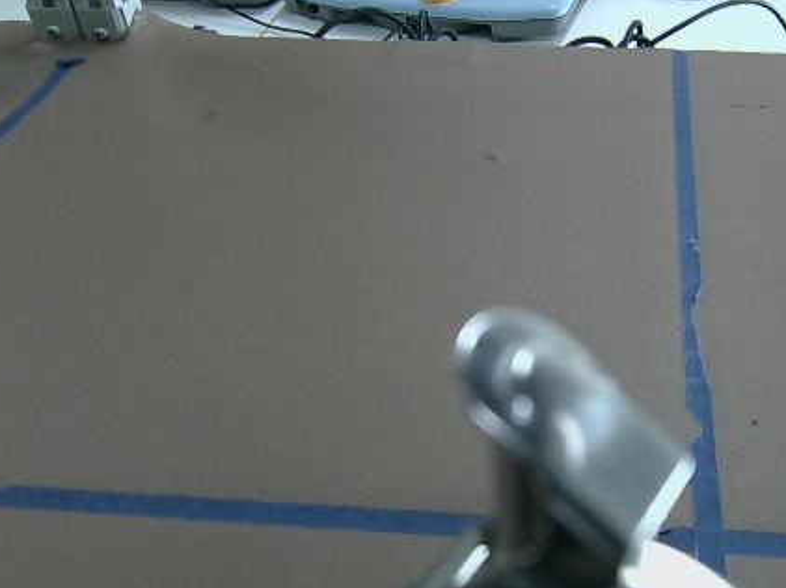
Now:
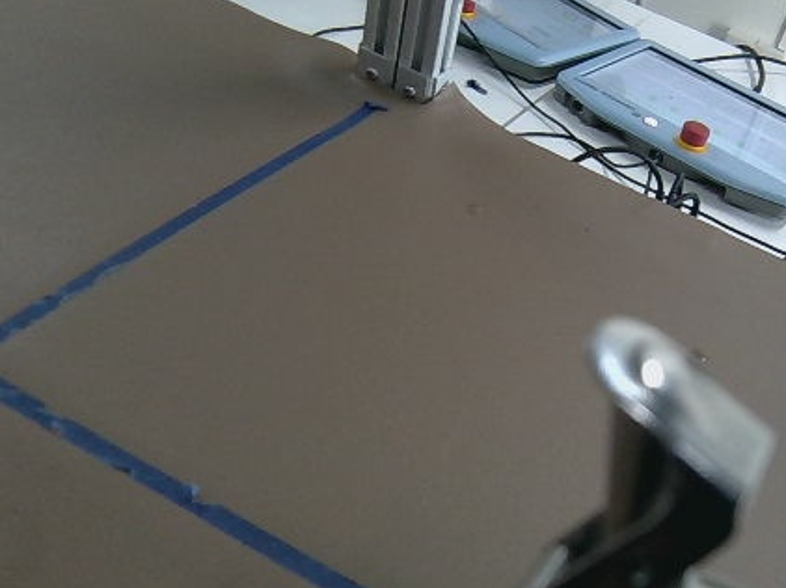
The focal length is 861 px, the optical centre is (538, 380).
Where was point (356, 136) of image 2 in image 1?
[58, 97]
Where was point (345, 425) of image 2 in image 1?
[129, 358]
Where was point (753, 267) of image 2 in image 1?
[523, 60]
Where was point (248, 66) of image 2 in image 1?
out of view
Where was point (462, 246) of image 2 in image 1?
[208, 153]
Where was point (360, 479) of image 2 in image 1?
[161, 400]
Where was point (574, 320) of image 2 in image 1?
[350, 175]
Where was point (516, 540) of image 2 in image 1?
[352, 390]
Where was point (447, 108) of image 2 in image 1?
[149, 35]
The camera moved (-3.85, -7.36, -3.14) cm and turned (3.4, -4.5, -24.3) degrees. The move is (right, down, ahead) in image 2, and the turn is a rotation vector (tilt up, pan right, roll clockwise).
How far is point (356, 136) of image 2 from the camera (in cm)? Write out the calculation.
Same point in image 1: (58, 97)
Lens distortion: small
Without the rotation = (58, 97) rotated by (-3.4, 4.5, 24.3) degrees = (288, 11)
Parallax in y = 11 - 136 = -125 px
Pixels from centre = 11 - 380 = -369 px
Depth = (focal length * move down - pixels from centre * move ahead) / parallax = (861 * (-7.36) - (-369) * (-3.14)) / (-125) = (-6336.96 - 1158.66) / (-125) = -7495.62 / (-125) = 60.0 cm
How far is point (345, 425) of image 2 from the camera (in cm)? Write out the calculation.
Same point in image 1: (129, 358)
Lens distortion: small
Without the rotation = (129, 358) rotated by (-3.4, 4.5, 24.3) degrees = (242, 261)
Parallax in y = 261 - 425 = -164 px
Pixels from centre = 261 - 380 = -119 px
Depth = (focal length * move down - pixels from centre * move ahead) / parallax = (861 * (-7.36) - (-119) * (-3.14)) / (-164) = (-6336.96 - 373.66) / (-164) = -6710.62 / (-164) = 40.9 cm
